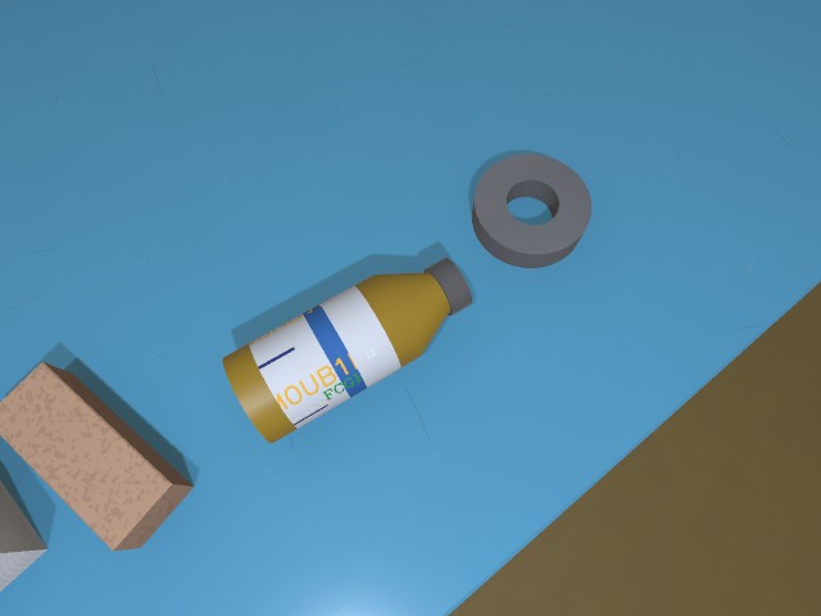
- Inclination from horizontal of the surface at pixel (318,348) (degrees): 7
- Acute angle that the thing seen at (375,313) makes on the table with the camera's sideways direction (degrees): 31
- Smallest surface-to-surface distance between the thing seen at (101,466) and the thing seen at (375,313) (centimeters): 5.0
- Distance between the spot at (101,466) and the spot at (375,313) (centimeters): 15.6
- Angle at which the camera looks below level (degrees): 69
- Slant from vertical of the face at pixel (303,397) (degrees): 43
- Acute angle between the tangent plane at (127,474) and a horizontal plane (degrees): 0
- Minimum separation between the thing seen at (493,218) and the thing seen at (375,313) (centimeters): 3.5
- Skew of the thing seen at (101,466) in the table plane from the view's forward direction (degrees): 49
